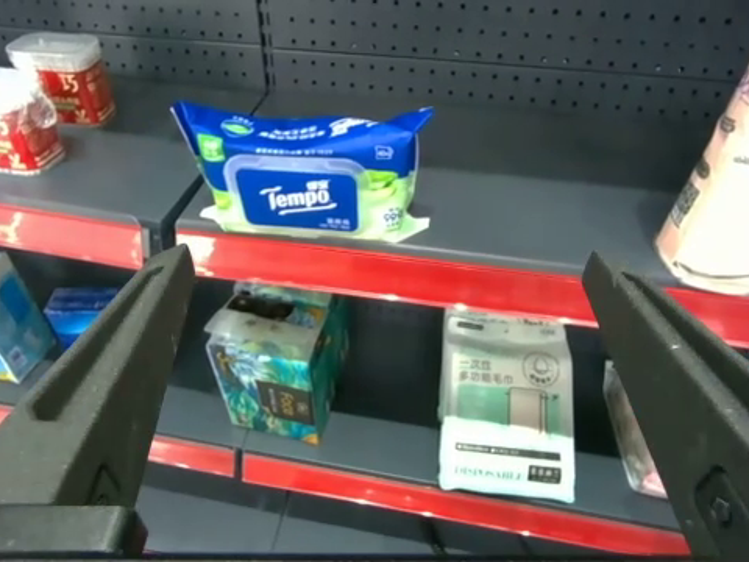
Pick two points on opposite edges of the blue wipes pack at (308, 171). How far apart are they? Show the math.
Real span ≈ 16.4 cm
Edges: (202, 169), (414, 174)
Span in pixels = sqrt((414 - 202)^2 + (174 - 169)^2) = 212 px
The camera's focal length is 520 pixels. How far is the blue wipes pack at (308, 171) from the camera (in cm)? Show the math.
Depth = focal length * real span / span in pixels = 520 * 16.4 / 212 = 40.2 cm
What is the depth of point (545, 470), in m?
0.663
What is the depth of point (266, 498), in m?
1.050
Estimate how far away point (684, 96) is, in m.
0.565
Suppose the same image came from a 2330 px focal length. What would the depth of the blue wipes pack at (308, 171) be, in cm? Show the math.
Depth = focal length * real span / span in pixels = 2330 * 16.4 / 212 = 180.2 cm
